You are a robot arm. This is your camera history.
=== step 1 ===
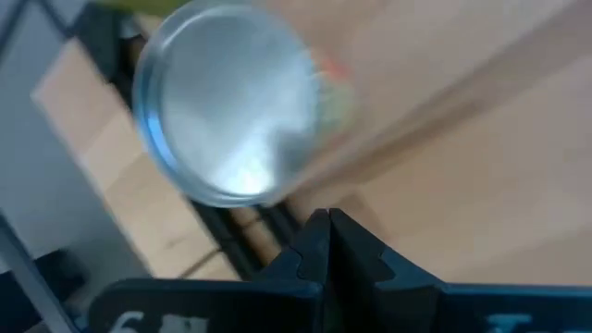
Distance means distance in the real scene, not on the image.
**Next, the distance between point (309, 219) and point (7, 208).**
They're about 264.7 cm apart.

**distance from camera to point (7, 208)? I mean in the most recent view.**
Roughly 192.9 cm from the viewpoint.

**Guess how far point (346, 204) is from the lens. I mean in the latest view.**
It's 24.5 cm away.

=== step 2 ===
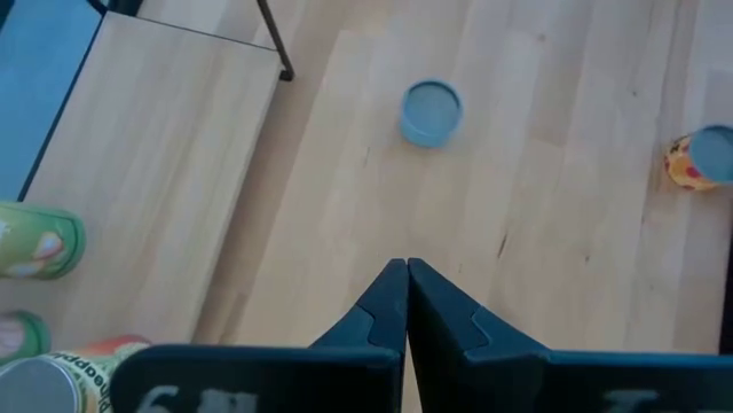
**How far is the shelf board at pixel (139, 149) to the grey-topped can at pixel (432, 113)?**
Just about 30.0 cm.

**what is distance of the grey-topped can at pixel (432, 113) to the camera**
That's 39.4 cm.

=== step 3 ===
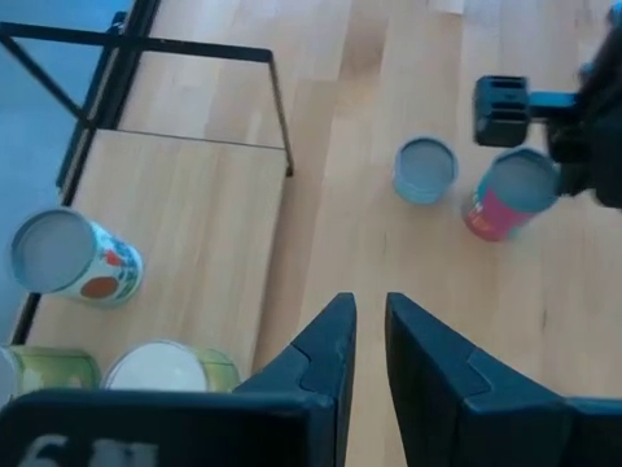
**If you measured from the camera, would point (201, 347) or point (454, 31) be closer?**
Point (201, 347), by the look of it.

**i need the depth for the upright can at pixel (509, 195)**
About 35.5 cm from the camera.

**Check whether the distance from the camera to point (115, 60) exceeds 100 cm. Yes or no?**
no

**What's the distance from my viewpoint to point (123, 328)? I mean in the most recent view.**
It's roughly 37.1 cm from the lens.

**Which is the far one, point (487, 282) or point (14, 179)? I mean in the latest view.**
I think point (14, 179).

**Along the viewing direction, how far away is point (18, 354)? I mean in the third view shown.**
Roughly 28.2 cm from the viewpoint.

